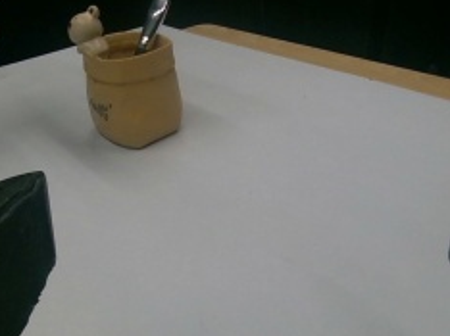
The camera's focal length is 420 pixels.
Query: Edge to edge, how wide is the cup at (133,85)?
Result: 7.5 centimetres
